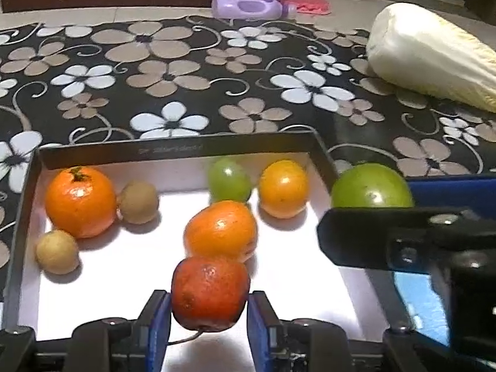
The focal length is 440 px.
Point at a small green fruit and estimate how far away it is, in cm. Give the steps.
Location: (228, 179)
Edge pixels: (207, 179), (251, 180)
Span in the image = √((251 − 207)² + (180 − 179)²) = 44 px
True span ≈ 2.6 cm
Distance from the camera = focal length × true span / span in the image = 440 × 2.6 / 44 = 26.0 cm
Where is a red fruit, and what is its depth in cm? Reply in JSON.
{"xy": [209, 293], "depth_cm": 14.8}
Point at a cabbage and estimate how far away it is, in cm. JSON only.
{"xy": [445, 69], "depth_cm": 37.1}
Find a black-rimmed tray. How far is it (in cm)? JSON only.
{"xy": [21, 242], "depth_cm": 20.5}
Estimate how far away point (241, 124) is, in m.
0.347
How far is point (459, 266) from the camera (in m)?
0.077
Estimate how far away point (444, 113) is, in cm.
39.6
